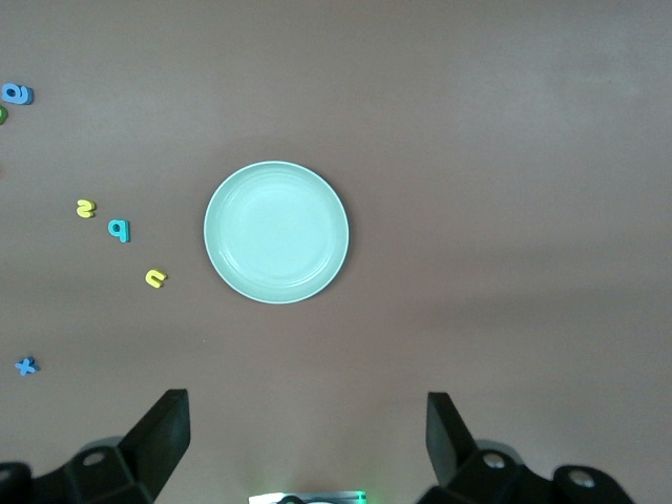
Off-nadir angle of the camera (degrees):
12
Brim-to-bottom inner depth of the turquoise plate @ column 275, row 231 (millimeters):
16
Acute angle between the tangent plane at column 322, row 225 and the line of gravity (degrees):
83
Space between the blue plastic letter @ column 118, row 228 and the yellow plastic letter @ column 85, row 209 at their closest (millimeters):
25
